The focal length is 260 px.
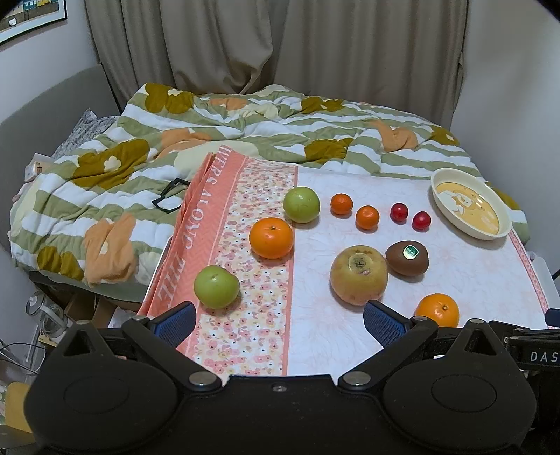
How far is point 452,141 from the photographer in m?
1.003

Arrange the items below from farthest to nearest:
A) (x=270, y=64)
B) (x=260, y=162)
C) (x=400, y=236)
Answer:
(x=270, y=64)
(x=260, y=162)
(x=400, y=236)

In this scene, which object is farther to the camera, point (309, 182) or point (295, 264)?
point (309, 182)

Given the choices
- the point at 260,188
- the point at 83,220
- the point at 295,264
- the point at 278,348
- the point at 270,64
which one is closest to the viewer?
the point at 278,348

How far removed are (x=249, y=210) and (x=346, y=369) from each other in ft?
0.914

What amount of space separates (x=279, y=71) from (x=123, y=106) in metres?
1.007

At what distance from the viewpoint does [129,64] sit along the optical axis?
109.4 centimetres

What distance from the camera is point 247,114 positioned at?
0.980 metres

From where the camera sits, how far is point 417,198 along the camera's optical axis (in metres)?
0.445

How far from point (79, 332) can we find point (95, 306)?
1094 mm

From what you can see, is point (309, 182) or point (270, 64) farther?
point (270, 64)

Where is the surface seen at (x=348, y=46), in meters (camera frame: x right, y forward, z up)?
(0.375, 1.098, 1.086)

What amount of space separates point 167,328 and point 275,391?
72 mm

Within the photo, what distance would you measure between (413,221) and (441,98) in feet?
4.531

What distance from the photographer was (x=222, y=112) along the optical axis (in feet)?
3.279

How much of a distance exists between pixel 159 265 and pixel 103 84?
155.9 cm

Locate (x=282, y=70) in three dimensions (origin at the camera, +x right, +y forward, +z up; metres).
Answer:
(0.012, 1.236, 0.975)

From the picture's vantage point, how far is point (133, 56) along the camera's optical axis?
104.7 cm

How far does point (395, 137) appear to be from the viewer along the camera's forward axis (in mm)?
934

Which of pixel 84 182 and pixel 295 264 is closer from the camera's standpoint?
pixel 295 264

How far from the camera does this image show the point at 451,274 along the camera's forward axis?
33.5cm

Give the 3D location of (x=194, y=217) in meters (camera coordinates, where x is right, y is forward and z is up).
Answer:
(-0.137, 0.404, 0.043)

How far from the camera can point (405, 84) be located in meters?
1.222
